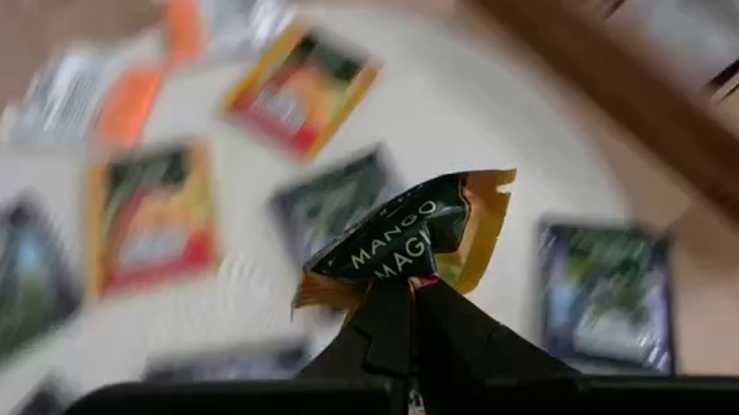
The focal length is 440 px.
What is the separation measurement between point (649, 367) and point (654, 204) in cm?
8.9

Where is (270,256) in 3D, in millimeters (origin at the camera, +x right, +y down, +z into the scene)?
(-51, 25, 224)

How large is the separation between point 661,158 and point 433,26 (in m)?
0.16

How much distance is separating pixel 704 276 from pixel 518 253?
0.10 m

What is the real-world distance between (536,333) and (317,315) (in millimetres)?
105

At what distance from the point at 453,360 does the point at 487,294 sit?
156mm

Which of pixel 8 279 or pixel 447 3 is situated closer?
pixel 8 279

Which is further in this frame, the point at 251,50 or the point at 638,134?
the point at 251,50

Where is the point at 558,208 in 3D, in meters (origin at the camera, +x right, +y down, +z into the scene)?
(0.102, 0.000, 0.235)

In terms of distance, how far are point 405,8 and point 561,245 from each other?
0.18m

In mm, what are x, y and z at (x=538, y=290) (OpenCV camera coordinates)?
(84, 41, 216)

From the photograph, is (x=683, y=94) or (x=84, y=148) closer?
(x=683, y=94)

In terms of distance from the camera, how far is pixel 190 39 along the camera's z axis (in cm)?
28.1

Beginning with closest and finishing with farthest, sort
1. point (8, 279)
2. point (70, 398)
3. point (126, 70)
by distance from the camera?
point (70, 398), point (8, 279), point (126, 70)

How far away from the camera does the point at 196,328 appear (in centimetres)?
20.9

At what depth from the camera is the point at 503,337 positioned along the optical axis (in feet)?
0.23

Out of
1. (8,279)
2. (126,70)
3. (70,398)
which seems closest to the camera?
(70,398)

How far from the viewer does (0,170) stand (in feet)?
0.80

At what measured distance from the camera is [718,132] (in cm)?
20.6

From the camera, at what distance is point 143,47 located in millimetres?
278

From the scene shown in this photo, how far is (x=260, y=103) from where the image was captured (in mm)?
261

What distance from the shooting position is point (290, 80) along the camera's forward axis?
26.7cm

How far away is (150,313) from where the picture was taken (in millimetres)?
212
